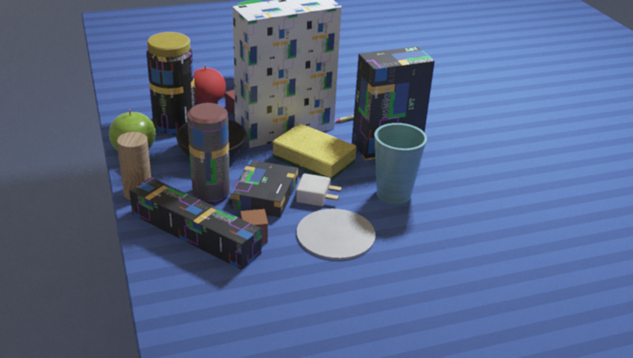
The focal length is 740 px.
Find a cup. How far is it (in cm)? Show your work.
Position in the image: (398, 161)
Opposite edges: (400, 124), (400, 203)
Size in the image = 203 - 124 = 79 px
True size ≈ 11.3 cm
Distance = focal length * true size / size in the image = 740 * 11.3 / 79 = 105.8 cm
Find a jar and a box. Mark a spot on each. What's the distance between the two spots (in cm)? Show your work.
Jar: pixel (170, 80), depth ≈ 112.1 cm
Box: pixel (285, 66), depth ≈ 110.8 cm
Offset in the image plane ≈ 17.6 cm
Depth offset = 112.1 - 110.8 = 1.3 cm
Distance = sqrt(offset in the image plane^2 + depth offset^2) = sqrt(17.6^2 + 1.3^2) = 17.6 cm
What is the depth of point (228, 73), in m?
1.37
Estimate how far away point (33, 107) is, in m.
2.69
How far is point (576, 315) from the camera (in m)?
0.88
